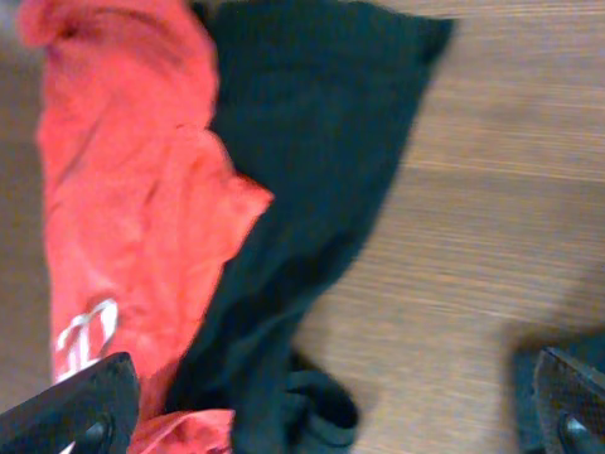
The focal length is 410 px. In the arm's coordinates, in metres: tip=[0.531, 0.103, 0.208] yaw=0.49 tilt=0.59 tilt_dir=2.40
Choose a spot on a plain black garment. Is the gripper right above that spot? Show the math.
Plain black garment: at (328, 61)
Where the gripper would land: (400, 301)
Offset right in the picture ≈ -0.050 m
Offset up in the picture ≈ 0.178 m
Picture right, in the arm's axes = (cos(yaw), sin(yaw)) = (cos(0.49), sin(0.49)) = (0.882, 0.471)
Picture up, in the arm's axes = (-sin(yaw), cos(yaw)) = (-0.471, 0.882)
Move = offset right * picture right + offset up * picture up = -0.050 * (0.882, 0.471) + 0.178 * (-0.471, 0.882) = (-0.128, 0.133) m
Target = tip + move = (0.531, 0.103) + (-0.128, 0.133) = (0.403, 0.236) m
Length of the move = sqrt((-0.128)^2 + 0.133^2) = 0.185 m
Lined up (within 0.02 m)? 0.185 >= 0.02, so no
